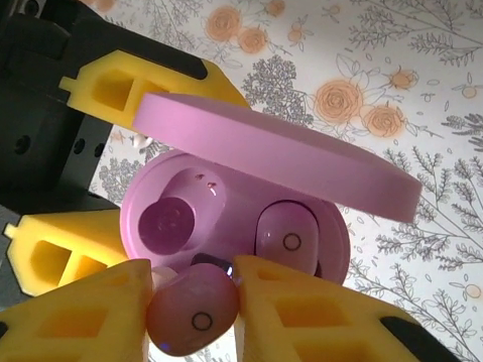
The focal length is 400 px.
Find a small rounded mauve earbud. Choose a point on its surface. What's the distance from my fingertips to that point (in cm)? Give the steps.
Where the fingertips would meet: at (191, 275), depth ≈ 9.3 cm
Small rounded mauve earbud: at (194, 308), depth ≈ 7.9 cm
Ahead = object depth - fingertip depth = 7.9 - 9.3 = -1.4 cm
Right of the fingertips ≈ 0.0 cm
Down from the fingertips ≈ 0.1 cm
Distance = √(ahead² + right² + down²) = √((-1.4)² + 0.0² + 0.1²) = 1.4 cm
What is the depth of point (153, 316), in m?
0.080
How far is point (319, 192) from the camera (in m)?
0.064
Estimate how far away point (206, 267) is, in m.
0.085
